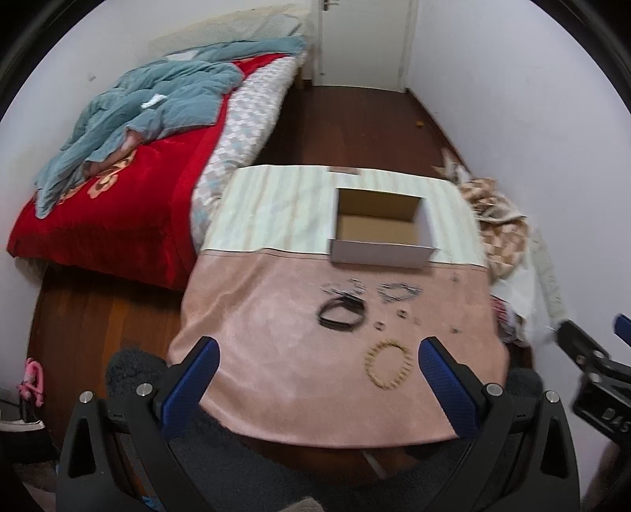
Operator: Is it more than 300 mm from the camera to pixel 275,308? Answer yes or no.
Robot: yes
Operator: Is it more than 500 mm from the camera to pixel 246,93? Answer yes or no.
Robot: yes
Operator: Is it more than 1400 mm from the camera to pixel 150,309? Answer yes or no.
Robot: no
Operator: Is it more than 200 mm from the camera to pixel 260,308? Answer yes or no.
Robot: yes
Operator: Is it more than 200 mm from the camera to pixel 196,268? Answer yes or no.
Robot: yes
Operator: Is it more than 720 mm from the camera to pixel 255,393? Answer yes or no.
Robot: no
